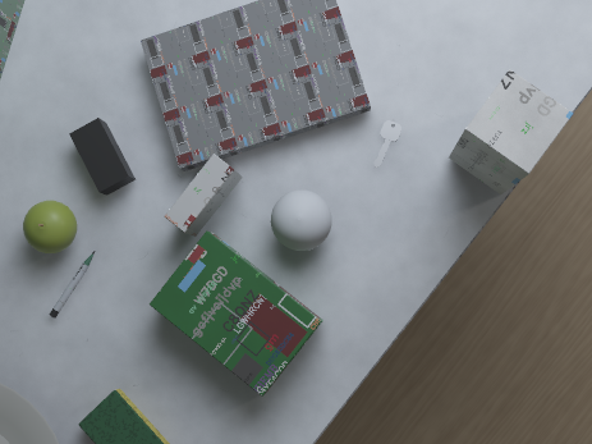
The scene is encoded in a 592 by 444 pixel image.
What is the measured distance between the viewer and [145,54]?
1138 mm

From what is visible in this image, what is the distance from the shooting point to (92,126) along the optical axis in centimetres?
113.2

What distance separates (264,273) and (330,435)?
685mm

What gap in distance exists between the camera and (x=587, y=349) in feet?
5.64

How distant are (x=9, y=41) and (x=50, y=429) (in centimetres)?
44.7

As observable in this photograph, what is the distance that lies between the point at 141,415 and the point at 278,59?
42.4cm

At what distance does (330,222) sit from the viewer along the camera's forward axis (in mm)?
1099

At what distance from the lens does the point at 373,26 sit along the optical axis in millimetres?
1152

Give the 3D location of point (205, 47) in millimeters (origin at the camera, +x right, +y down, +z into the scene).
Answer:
(-101, -194, 1134)

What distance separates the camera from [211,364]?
1.14 meters

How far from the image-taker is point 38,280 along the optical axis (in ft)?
3.81

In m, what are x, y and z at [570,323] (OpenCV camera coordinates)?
(0.462, 0.170, 1.726)

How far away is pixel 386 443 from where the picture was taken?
1.73 m

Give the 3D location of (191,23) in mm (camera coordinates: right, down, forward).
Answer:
(-117, -221, 1137)

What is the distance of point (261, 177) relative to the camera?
1.15 meters
